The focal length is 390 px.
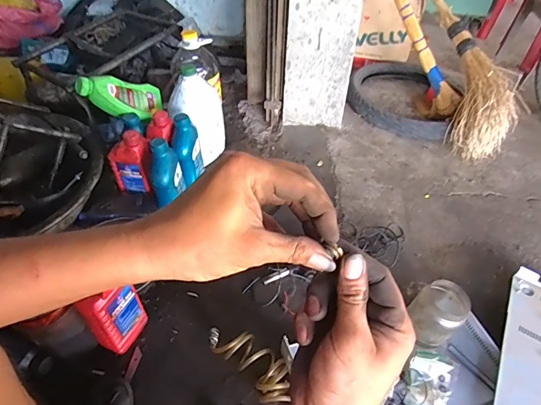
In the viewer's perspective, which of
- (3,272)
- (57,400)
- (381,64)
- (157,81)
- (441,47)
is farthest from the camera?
(441,47)

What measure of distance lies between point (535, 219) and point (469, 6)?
1345 millimetres

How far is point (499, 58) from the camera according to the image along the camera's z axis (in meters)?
1.958

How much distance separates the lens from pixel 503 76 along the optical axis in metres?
1.217

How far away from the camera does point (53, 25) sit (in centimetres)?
165.9

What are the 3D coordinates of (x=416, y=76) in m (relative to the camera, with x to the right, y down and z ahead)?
(0.649, -0.561, 1.705)

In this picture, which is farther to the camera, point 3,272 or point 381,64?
point 381,64

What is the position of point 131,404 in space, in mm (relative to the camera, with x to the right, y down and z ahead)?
(-261, 381, 732)

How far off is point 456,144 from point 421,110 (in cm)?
30.2

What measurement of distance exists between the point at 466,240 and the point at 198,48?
3.215 feet

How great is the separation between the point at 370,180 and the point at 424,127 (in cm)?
33.8

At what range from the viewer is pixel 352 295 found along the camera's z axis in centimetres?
28.9

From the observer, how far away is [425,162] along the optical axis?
1309mm

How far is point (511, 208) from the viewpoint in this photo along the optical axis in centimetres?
117.3

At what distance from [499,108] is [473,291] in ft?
2.100

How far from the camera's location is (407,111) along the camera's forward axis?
1.532 meters

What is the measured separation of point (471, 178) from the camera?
4.122ft

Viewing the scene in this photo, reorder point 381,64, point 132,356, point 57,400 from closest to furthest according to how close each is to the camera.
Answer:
point 57,400
point 132,356
point 381,64

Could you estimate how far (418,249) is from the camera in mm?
1033

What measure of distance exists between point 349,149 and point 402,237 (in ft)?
1.299

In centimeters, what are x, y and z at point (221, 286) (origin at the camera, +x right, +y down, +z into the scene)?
(-11.6, 20.0, 92.1)

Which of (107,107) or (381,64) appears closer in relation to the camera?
(107,107)

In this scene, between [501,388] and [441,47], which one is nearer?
[501,388]
